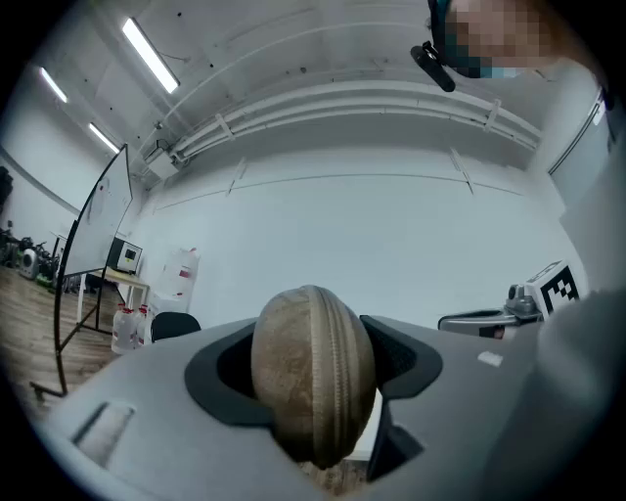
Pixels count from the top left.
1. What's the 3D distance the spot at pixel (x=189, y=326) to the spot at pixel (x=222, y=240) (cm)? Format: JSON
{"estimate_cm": 77.7}
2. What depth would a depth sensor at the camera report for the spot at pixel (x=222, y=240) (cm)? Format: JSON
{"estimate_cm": 122.7}
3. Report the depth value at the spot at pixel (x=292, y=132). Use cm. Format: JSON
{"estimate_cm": 165.3}
